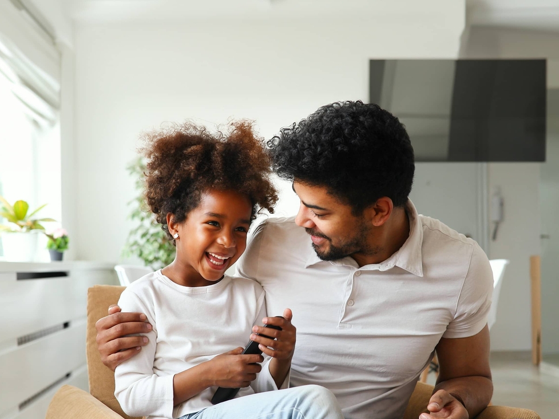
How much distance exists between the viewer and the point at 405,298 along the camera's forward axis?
138cm

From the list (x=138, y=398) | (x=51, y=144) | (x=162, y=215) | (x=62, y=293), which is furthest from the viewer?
(x=51, y=144)

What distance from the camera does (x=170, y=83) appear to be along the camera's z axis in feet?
14.6

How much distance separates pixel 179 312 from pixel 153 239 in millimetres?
2756

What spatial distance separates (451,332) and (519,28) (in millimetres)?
4152

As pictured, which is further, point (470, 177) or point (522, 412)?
point (470, 177)

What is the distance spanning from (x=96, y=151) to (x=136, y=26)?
1.06m

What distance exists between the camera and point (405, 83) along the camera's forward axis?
13.8 ft

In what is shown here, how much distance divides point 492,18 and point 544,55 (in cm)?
70

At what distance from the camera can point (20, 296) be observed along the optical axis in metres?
2.43

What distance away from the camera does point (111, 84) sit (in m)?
4.43

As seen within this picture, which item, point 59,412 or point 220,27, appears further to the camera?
point 220,27

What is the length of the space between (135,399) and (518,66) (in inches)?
158

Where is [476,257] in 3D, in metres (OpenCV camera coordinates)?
(0.50, 0.12, 1.38)

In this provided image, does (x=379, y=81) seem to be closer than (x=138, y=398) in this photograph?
No

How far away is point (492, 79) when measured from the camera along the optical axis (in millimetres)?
4210

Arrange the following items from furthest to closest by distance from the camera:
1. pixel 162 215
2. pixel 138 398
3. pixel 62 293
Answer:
1. pixel 62 293
2. pixel 162 215
3. pixel 138 398

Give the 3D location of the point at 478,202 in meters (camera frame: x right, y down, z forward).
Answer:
(1.54, -0.05, 4.24)

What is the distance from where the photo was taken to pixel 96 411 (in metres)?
1.25

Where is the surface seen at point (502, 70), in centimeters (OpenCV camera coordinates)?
(172, -108, 422)

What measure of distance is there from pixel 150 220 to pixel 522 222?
3.10 meters

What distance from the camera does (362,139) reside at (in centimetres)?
133

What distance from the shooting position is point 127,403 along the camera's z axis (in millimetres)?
1206
